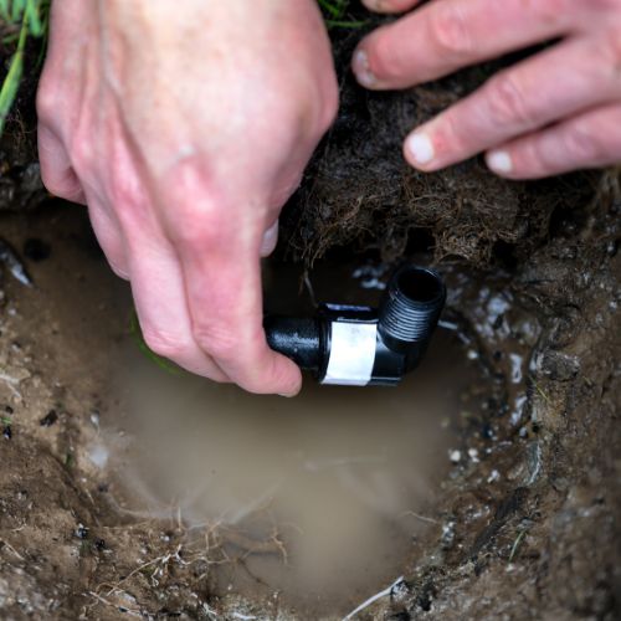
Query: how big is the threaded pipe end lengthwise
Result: 1.1 inches
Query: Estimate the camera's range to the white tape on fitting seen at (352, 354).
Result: 15.1 inches
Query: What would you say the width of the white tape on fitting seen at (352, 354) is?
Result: 0.6 inches
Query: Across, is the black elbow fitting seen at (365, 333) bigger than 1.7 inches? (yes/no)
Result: no
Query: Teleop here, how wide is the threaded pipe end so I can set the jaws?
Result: 0.7 inches
